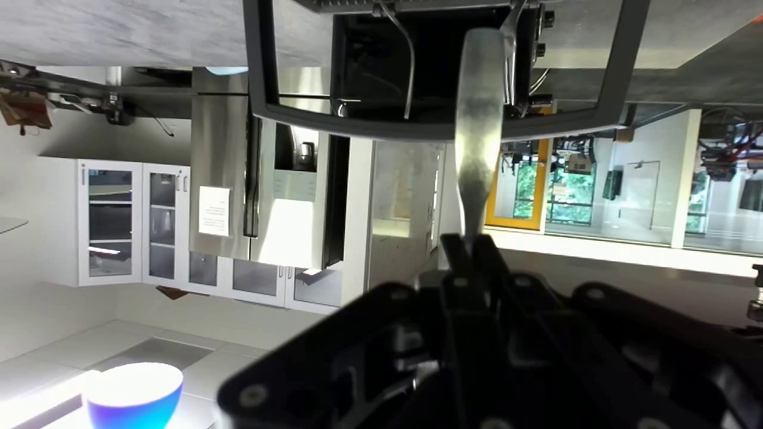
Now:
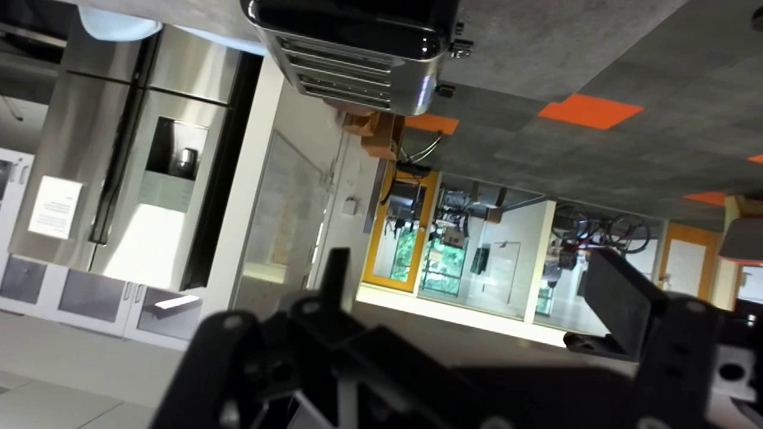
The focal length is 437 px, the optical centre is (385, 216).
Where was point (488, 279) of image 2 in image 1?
[624, 202]
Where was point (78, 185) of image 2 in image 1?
[227, 190]
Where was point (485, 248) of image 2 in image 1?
[617, 170]
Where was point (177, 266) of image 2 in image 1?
[316, 247]
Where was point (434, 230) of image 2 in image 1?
[555, 160]
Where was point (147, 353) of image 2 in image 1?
[305, 318]
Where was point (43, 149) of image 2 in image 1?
[195, 163]
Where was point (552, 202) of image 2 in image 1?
[696, 110]
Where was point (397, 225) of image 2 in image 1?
[514, 161]
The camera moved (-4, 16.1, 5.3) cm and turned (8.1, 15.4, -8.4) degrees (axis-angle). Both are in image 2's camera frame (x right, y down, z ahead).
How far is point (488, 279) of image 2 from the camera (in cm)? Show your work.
Match in image 1: (624, 202)
Lens distortion: small
With the camera's turn undone = (624, 202) rotated by (-8.1, -15.4, 8.4) degrees = (485, 286)
Shift in y = 286 - 279 = 7 px, too small to triangulate
Depth ≈ 638.3 cm
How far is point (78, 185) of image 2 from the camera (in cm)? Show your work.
Match in image 1: (227, 190)
Lens distortion: small
With the camera's turn undone = (227, 190) rotated by (-8.1, -15.4, 8.4) degrees = (79, 217)
Shift in y = 217 - 185 = 32 px
Pixels from centre = 217 - 216 = 1 px
Depth = (focal length × move down - pixels from centre × move ahead) / shift = (437 × 16.1 - 1 × 5.3) / 32 = (7035.7 - 5.3) / 32 = 7030.4 / 32 = 219.7 cm
